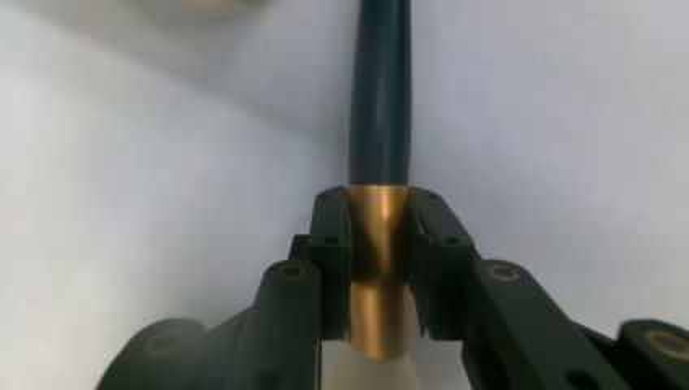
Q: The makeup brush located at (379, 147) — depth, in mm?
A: 78
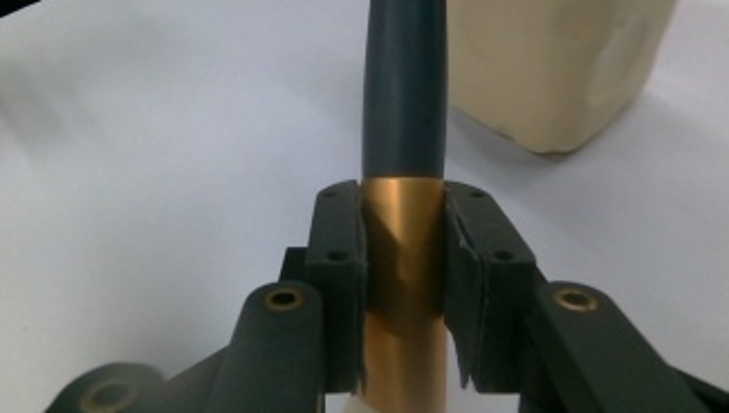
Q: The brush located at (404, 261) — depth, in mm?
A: 82
